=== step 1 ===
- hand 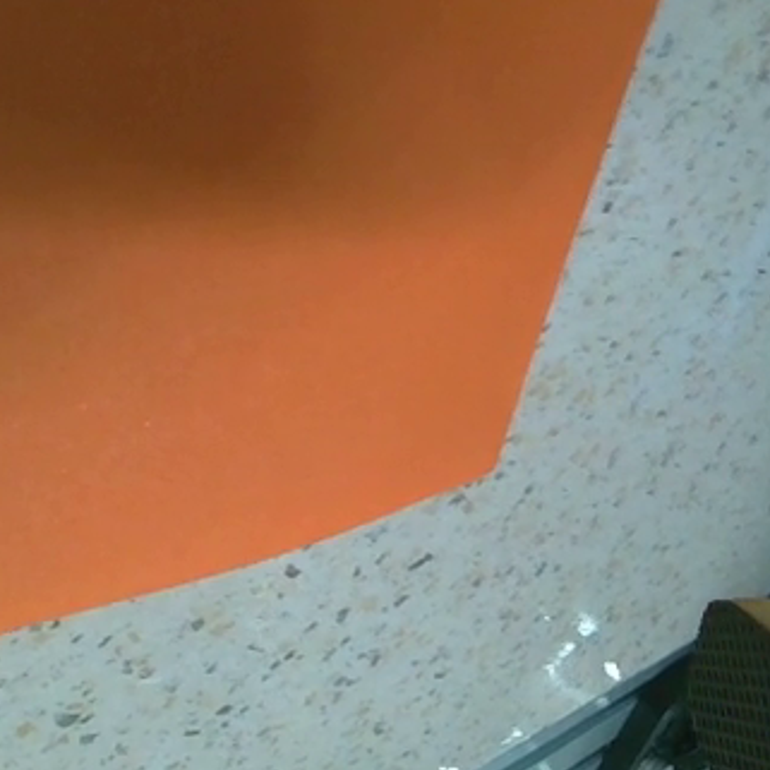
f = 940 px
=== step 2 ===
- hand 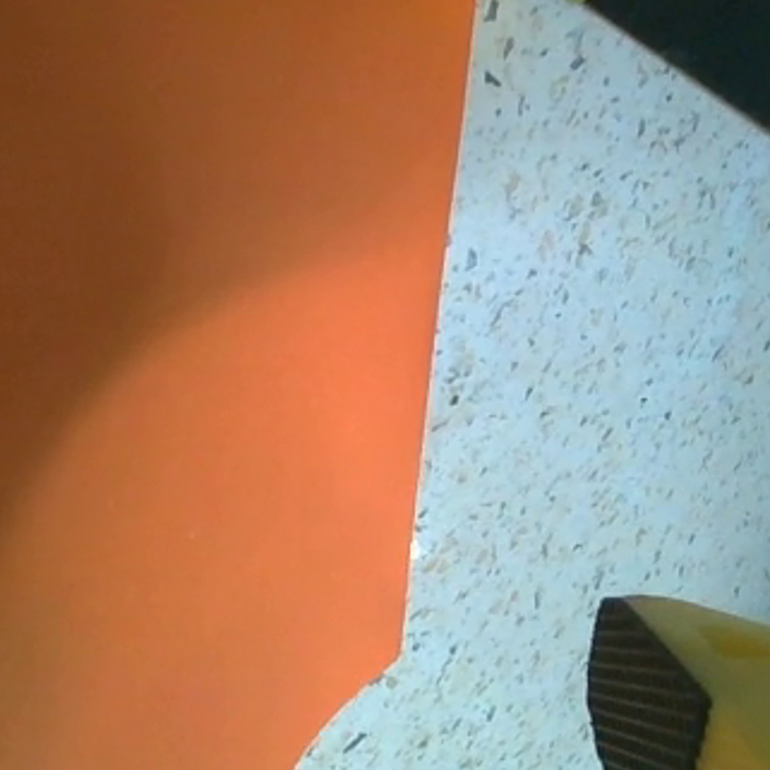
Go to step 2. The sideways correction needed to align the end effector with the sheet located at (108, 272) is 2.4 cm to the left.
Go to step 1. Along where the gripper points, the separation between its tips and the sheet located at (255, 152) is 2.9 cm.
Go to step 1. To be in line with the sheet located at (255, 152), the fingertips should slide 0.7 cm to the left.
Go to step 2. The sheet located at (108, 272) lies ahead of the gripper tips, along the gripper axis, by 3.0 cm.
